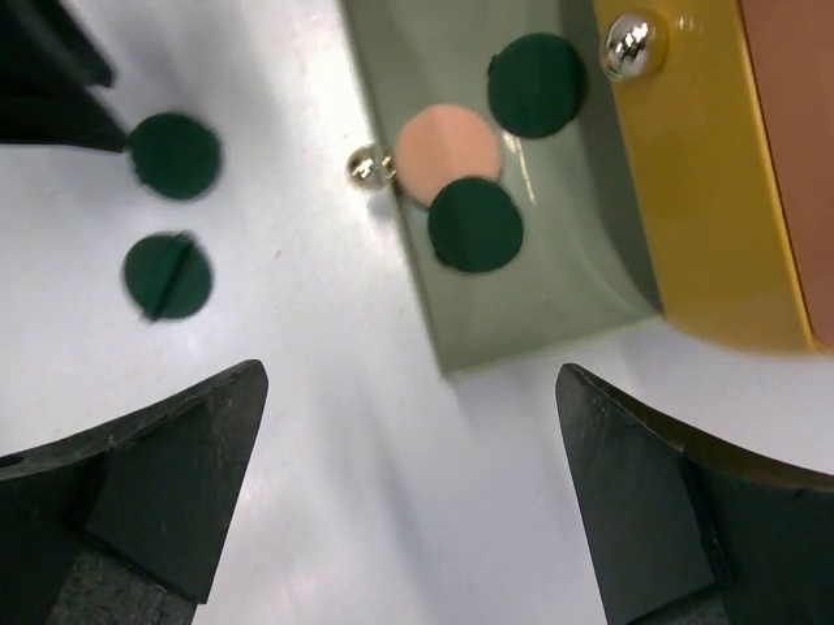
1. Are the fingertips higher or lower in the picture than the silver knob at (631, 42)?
Lower
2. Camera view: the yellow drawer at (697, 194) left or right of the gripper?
Right
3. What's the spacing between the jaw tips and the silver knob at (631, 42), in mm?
132 mm
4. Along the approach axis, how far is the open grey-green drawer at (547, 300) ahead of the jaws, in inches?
3.4 in
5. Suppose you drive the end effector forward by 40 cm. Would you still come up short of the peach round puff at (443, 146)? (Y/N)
N
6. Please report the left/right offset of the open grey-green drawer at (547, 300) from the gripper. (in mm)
65 mm to the right
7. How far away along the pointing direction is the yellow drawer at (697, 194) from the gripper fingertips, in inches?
2.4 in
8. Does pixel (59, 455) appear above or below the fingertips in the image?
Below
